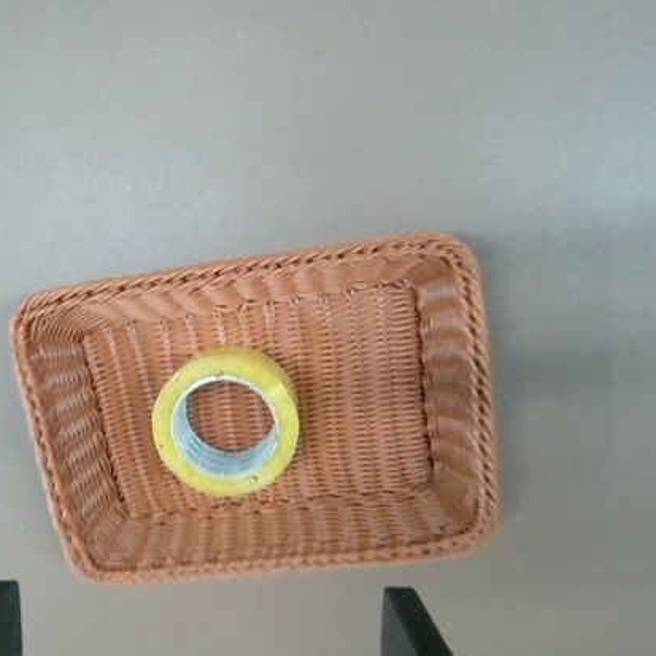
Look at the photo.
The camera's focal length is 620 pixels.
[request] Is the claim 'the tape is not on the right side of the photo' correct?
[reply] yes
[request] Would the tape overhang the gripper less than the brown basket at (372,324) does?
[reply] yes
[request] If this photo were rotated 180 degrees, would the tape end up left of centre?
[reply] no
[request] In a largest-first ranking, would it be wrong to place the brown basket at (372,324) behind the tape?
[reply] yes
